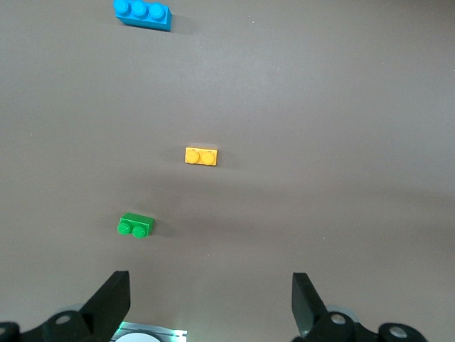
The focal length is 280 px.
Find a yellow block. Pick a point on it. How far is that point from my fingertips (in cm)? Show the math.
Where the fingertips would meet: at (212, 278), depth ≈ 16.4 cm
Yellow block: at (195, 156), depth ≈ 54.0 cm
Forward = object depth - fingertip depth = 54.0 - 16.4 = 37.6 cm
Right of the fingertips ≈ -5.7 cm
Down from the fingertips ≈ -9.7 cm
Distance = √(forward² + right² + down²) = √(37.6² + (-5.7)² + (-9.7)²) = 39.2 cm
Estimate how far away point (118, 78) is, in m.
0.56
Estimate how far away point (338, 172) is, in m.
0.60
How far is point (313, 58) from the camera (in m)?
0.55
